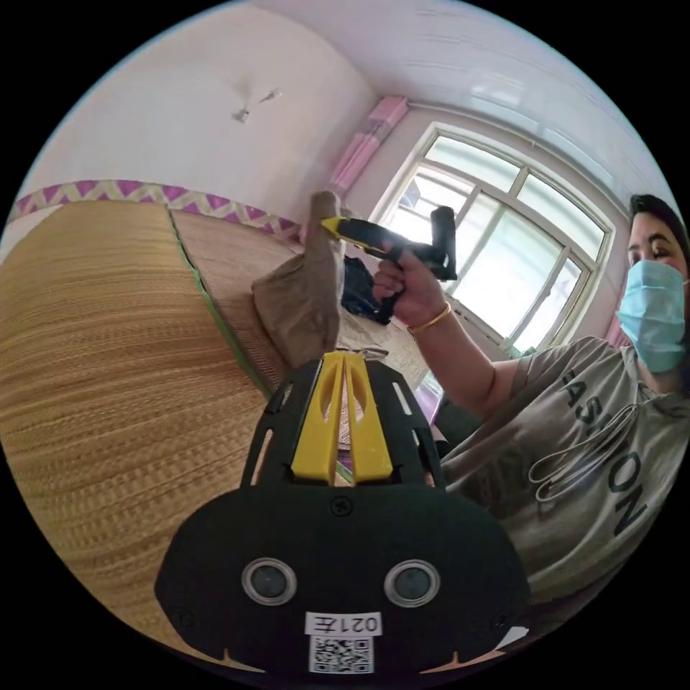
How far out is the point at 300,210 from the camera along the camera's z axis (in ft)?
8.968

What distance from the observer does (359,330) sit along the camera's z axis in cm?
115.4

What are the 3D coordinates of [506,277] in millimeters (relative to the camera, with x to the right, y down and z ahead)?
(1990, -930, 1957)

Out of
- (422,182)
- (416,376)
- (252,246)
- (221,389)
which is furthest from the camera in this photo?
(422,182)

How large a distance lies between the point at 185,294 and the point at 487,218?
10.253ft

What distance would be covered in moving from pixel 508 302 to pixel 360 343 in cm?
225.3

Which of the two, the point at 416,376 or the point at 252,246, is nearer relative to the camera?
the point at 416,376

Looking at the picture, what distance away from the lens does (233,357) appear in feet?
1.609

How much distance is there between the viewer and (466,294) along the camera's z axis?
7.506ft

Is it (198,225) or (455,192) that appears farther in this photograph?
(455,192)

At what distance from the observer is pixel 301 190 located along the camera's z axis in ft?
8.065

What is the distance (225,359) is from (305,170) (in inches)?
126.32

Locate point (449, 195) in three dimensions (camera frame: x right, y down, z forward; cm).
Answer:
(143.4, -217.9, 210.2)

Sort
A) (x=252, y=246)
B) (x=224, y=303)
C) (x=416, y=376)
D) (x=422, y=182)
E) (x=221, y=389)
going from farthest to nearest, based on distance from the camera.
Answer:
1. (x=422, y=182)
2. (x=252, y=246)
3. (x=416, y=376)
4. (x=224, y=303)
5. (x=221, y=389)

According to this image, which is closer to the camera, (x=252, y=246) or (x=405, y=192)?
(x=252, y=246)

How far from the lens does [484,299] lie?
7.126 ft

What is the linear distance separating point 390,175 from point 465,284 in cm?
185.7

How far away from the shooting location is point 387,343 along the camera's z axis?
1229 millimetres

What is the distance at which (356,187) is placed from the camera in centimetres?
245.2

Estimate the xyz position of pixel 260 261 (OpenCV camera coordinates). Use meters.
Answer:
(-0.614, -0.644, 1.287)

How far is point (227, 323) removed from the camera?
583mm

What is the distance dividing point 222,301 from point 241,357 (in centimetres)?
30.7

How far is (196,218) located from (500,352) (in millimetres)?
3750
